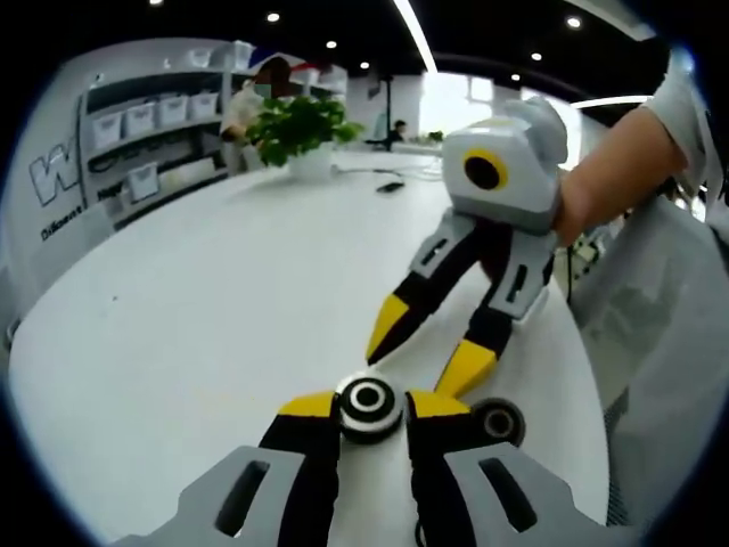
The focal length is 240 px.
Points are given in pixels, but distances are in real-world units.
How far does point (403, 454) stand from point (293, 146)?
2.419 feet

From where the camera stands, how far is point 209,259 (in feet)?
0.979

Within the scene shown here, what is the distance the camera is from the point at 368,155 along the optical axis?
1.336 m

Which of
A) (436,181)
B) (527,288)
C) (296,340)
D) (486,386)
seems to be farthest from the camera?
(436,181)

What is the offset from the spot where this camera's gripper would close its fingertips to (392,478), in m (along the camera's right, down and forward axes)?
(0.009, 0.049, -0.014)

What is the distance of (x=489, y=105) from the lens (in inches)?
129.03

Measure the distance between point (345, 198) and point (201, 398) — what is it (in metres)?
0.478

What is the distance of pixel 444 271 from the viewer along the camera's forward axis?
16.1cm

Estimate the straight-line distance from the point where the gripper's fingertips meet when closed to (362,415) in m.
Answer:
0.016

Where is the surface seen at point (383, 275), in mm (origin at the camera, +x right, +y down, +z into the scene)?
(14, -8, 266)

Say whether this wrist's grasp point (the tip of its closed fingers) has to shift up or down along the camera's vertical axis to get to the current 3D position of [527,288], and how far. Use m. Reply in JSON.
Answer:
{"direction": "up", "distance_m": 0.055}

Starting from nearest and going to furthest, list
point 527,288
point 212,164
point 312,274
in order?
point 527,288 < point 312,274 < point 212,164

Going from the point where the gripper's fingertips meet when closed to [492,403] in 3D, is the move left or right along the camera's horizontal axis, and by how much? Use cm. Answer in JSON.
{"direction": "right", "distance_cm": 7.0}

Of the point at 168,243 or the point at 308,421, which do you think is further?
the point at 168,243

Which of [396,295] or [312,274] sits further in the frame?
[312,274]

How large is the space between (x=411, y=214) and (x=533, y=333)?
0.311 m

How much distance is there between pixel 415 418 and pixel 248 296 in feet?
0.686

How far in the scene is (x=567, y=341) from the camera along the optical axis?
6.99 inches

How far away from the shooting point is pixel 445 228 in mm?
169

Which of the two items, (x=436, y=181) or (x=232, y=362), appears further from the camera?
(x=436, y=181)

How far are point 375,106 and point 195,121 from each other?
340.2 centimetres

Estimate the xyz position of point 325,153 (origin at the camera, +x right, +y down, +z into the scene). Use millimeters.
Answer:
(-141, -400, 672)

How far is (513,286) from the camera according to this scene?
12.3 centimetres

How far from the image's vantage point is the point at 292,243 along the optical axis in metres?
0.333

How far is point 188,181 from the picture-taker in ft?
5.585

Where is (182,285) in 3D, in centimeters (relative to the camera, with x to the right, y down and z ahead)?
(-23.9, 0.4, 24.3)

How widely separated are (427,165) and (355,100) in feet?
12.787
